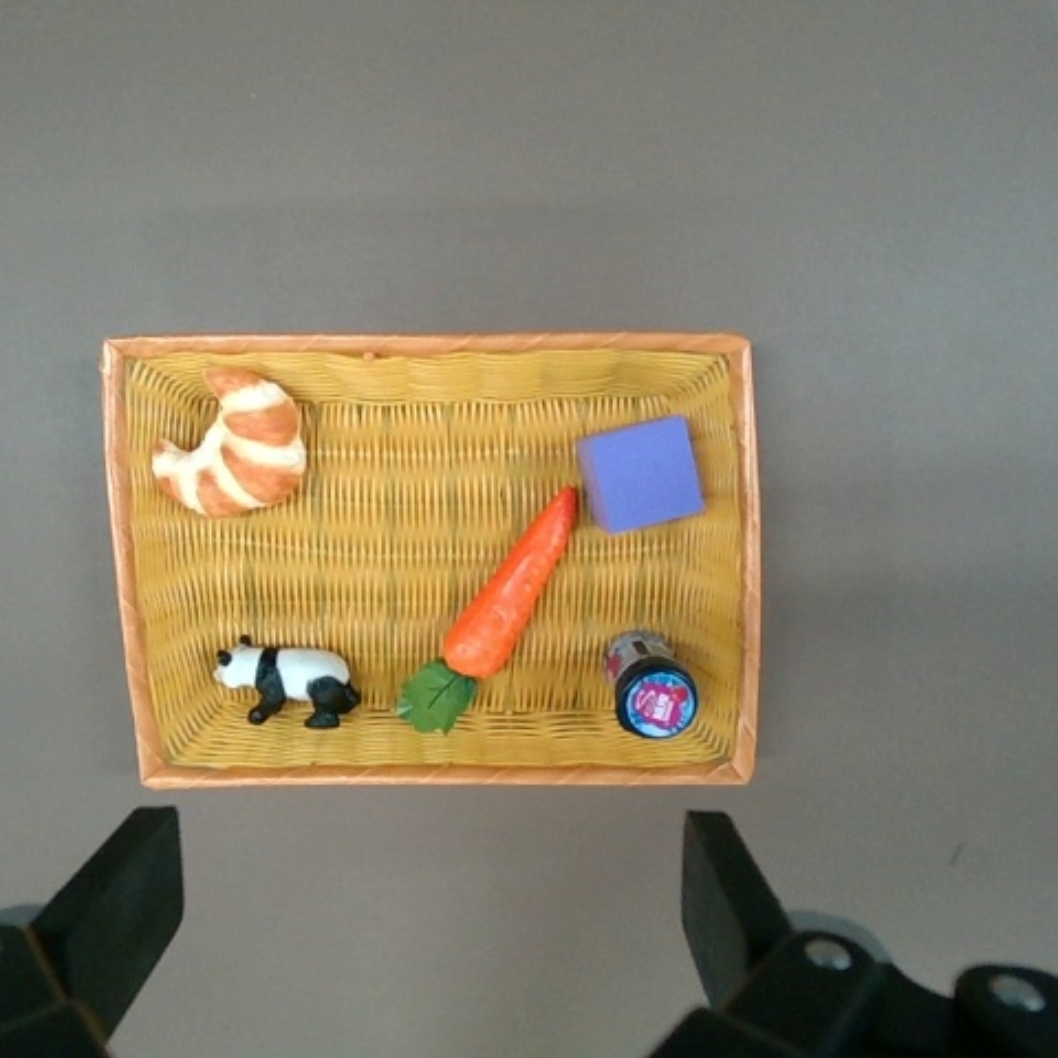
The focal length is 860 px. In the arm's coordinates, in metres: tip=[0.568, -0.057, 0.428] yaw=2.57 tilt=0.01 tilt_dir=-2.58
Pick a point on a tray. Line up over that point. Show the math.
Tray: at (128, 552)
Where the gripper would land: (469, 578)
Error right in the picture ~ -0.213 m
Error up in the picture ~ 0.027 m
Picture right, in the arm's axes = (cos(yaw), sin(yaw)) = (cos(2.57), sin(2.57)) = (-0.841, 0.541)
Picture up, in the arm's axes = (-sin(yaw), cos(yaw)) = (-0.541, -0.841)
Move = error right * picture right + error up * picture up = -0.213 * (-0.841, 0.541) + 0.027 * (-0.541, -0.841) = (0.165, -0.138) m
Goal = tip + move = (0.568, -0.057) + (0.165, -0.138) = (0.733, -0.195) m
Distance to move = sqrt(0.165**2 + (-0.138)**2) = 0.215 m
Already lined up (within 0.02 m)? 0.215 >= 0.02, so no
